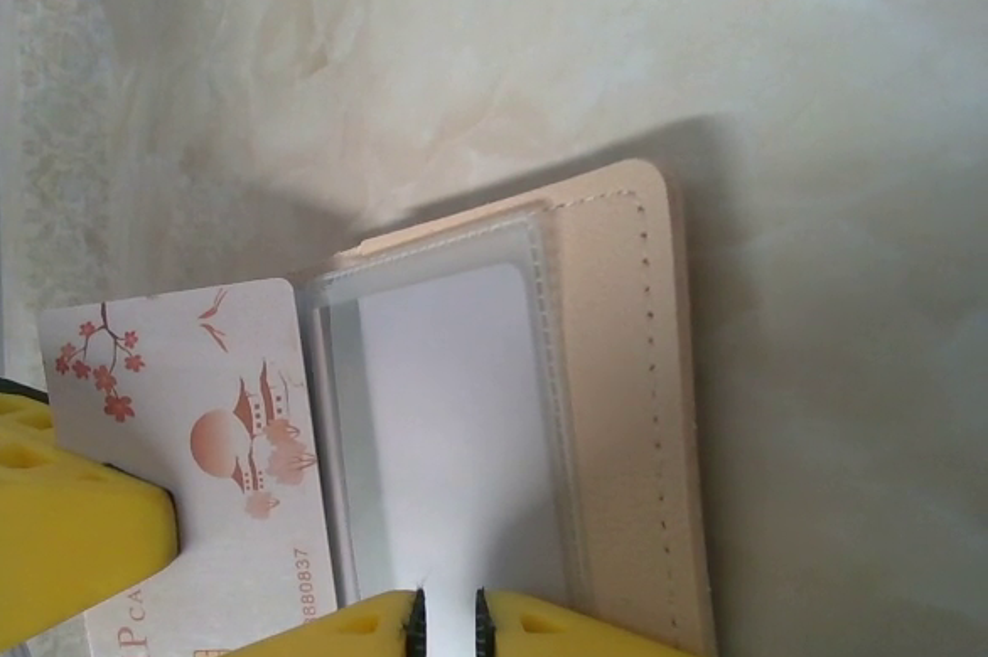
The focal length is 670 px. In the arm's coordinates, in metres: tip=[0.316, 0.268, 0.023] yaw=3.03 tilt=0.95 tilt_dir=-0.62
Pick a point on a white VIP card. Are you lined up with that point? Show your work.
White VIP card: at (176, 389)
Going straight down, the gripper lands at: (521, 599)
Offset right in the picture ≈ -0.058 m
Offset up in the picture ≈ 0.031 m
Picture right, in the arm's axes = (cos(yaw), sin(yaw)) = (cos(3.03), sin(3.03)) = (-0.994, 0.111)
Picture up, in the arm's axes = (-sin(yaw), cos(yaw)) = (-0.111, -0.994)
Move = offset right · picture right + offset up · picture up = -0.058 · (-0.994, 0.111) + 0.031 · (-0.111, -0.994) = (0.054, -0.037) m
Goal = tip + move = (0.316, 0.268) + (0.054, -0.037) = (0.370, 0.231) m
Distance to move = √(0.054² + (-0.037)²) = 0.065 m
Lined up (within 0.02 m)? 0.065 ≥ 0.02, so no
